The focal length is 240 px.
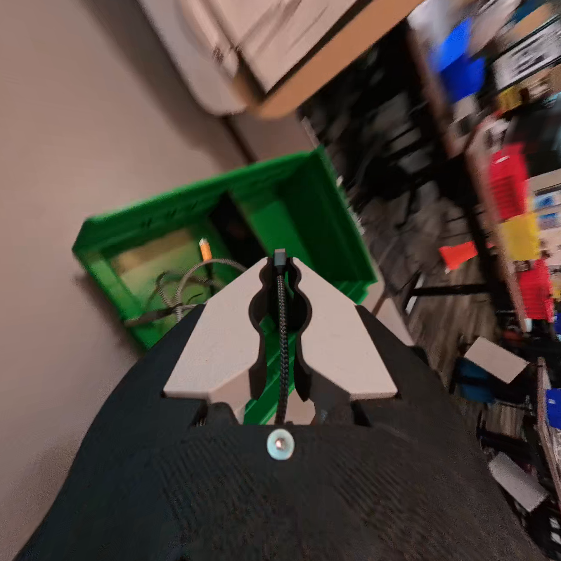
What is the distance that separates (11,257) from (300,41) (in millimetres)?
324

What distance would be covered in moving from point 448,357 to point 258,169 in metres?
3.205

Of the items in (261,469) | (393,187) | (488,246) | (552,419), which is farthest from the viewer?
(552,419)

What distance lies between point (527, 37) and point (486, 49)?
0.588 meters

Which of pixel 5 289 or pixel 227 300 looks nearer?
pixel 227 300

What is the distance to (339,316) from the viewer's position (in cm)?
8.9

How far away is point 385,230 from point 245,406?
2.136 metres

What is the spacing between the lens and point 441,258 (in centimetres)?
283.0

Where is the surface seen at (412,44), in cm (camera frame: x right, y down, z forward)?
(57.1, -102.1, 101.8)

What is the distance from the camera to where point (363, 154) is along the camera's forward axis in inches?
75.62

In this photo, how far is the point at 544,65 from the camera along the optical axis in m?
1.440

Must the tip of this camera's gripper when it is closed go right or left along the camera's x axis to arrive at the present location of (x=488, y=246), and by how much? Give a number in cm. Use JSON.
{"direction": "right", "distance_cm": 124.7}

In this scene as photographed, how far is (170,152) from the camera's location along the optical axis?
291 millimetres

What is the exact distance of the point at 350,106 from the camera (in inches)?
72.96

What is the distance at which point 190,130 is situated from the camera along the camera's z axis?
31.0cm

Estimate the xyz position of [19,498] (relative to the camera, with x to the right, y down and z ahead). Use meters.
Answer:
(-0.207, 0.173, 0.187)

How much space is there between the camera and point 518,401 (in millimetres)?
2359

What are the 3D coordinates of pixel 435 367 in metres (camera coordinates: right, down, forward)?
(1.581, 0.888, 2.405)

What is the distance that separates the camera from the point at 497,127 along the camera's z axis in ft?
4.738

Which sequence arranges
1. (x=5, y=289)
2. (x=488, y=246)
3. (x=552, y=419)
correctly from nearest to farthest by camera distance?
1. (x=5, y=289)
2. (x=488, y=246)
3. (x=552, y=419)

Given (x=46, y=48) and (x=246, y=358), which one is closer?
(x=246, y=358)

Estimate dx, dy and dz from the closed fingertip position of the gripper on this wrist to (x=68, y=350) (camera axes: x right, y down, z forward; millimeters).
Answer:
(-193, 78, 61)

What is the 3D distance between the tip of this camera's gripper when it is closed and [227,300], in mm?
64

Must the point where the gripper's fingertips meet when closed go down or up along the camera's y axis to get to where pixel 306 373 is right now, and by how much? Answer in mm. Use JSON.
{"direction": "down", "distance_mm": 42}

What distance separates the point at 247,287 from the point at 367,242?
75.48 inches

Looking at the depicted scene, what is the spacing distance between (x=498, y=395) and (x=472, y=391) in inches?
8.88

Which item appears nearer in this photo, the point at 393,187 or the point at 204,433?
the point at 204,433
